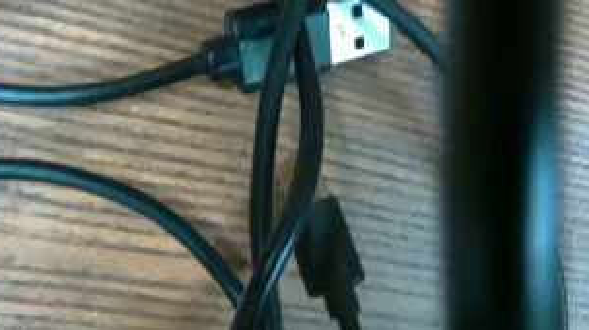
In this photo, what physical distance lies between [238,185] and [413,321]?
49 mm

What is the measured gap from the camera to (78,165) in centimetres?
10.8

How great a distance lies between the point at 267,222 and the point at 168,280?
0.069 ft

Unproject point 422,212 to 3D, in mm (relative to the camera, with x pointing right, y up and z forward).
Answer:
(26, -10, 131)

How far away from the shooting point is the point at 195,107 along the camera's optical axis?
0.113 metres

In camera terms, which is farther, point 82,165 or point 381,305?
point 381,305

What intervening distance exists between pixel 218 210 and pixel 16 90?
0.040 m

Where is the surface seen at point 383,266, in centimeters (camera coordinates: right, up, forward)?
(1.8, -2.1, 12.9)

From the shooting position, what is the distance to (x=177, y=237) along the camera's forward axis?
114mm

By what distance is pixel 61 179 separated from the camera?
0.347 ft

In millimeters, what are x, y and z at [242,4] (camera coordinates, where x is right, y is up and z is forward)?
(-9, 29, 113)

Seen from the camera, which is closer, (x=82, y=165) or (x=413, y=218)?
(x=82, y=165)

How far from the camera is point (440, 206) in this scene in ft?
0.432

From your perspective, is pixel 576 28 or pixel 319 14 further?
pixel 576 28

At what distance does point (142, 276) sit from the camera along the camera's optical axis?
11.4 cm

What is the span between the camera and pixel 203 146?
0.376ft

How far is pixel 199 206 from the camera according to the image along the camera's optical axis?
0.380 feet

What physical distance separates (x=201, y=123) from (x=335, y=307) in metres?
0.045

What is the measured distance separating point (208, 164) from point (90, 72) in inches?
1.03

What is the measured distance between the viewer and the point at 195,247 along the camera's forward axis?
0.114m
